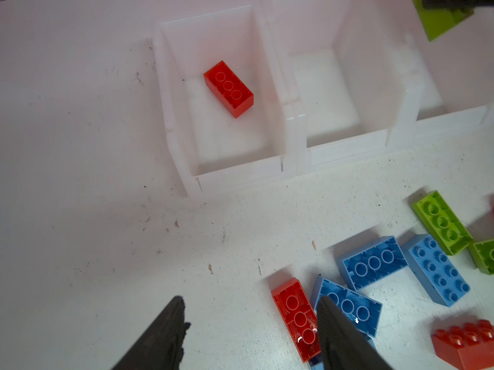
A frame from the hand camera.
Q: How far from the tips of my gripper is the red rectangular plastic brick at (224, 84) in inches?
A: 9.9 inches
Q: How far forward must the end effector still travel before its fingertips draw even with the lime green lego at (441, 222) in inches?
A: 5.7 inches
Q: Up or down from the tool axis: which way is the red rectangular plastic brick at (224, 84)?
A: up
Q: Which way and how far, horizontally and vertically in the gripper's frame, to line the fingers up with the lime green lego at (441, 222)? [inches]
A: 8.9 inches right, 2.4 inches down
